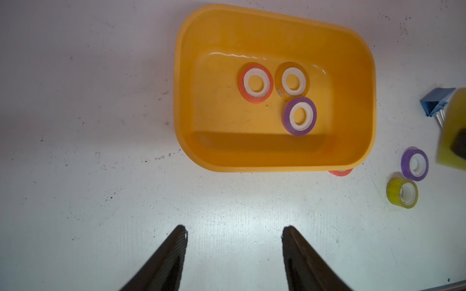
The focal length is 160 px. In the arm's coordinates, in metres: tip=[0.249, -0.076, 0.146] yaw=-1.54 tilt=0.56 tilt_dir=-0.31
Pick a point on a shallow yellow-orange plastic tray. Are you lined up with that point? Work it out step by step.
Shallow yellow-orange plastic tray: at (232, 133)
Spot straight below the gripper: (213, 187)
Offset right in the image: about 0.026 m
Offset up in the image: about 0.071 m
Image right, in the arm's axes = (cos(yaw), sin(yaw)) = (cos(-1.54), sin(-1.54)) = (0.031, -1.000)
Image up, in the arm's axes = (-sin(yaw), cos(yaw)) = (1.000, 0.031)
Move = offset right * image right + offset up * image up = 0.026 * (0.031, -1.000) + 0.071 * (1.000, 0.031) = (0.072, -0.024) m
Goal = tip + move = (0.249, -0.076) + (0.072, -0.024) = (0.321, -0.100) m
Distance to move = sqrt(0.072^2 + (-0.024)^2) = 0.076 m
Lined up (within 0.02 m)? 0.076 >= 0.02, so no
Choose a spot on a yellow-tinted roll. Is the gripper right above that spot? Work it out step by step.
Yellow-tinted roll: at (402, 188)
Spot straight below the gripper: (213, 187)
Offset right in the image: about 0.320 m
Offset up in the image: about -0.013 m
Image right, in the arm's axes = (cos(yaw), sin(yaw)) = (cos(-1.54), sin(-1.54)) = (0.031, -1.000)
Image up, in the arm's axes = (-sin(yaw), cos(yaw)) = (1.000, 0.031)
Move = offset right * image right + offset up * image up = 0.320 * (0.031, -1.000) + (-0.013) * (1.000, 0.031) = (-0.003, -0.320) m
Goal = tip + move = (0.249, -0.076) + (-0.003, -0.320) = (0.246, -0.396) m
Distance to move = sqrt((-0.003)^2 + (-0.320)^2) = 0.320 m
Lined up (within 0.02 m)? 0.320 >= 0.02, so no
